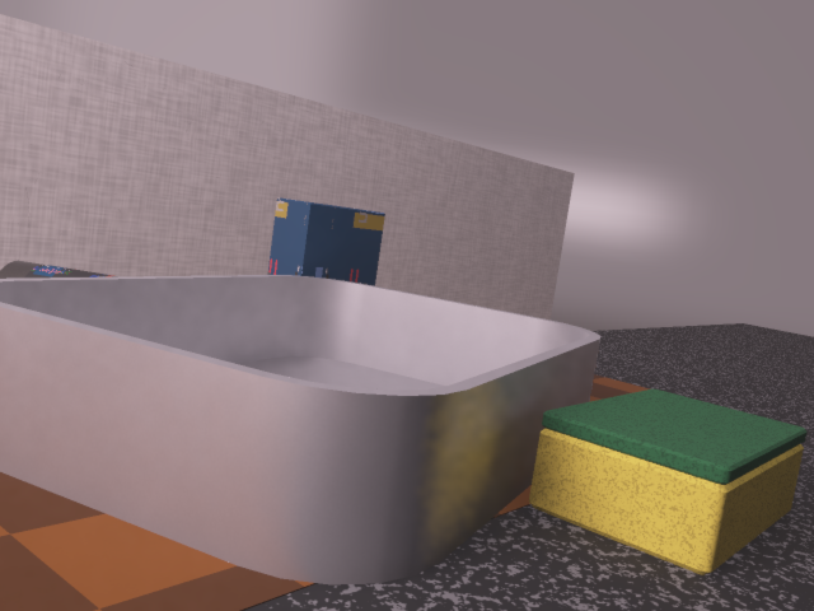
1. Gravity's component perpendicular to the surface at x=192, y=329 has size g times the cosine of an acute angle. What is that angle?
90°
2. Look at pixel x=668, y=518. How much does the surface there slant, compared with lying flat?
90°
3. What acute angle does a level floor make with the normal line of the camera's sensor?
7°
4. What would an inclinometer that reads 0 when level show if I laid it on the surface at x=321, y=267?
90°
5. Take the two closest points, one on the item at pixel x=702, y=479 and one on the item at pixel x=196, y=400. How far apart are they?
0.6 cm
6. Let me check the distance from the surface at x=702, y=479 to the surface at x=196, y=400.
15.8 cm
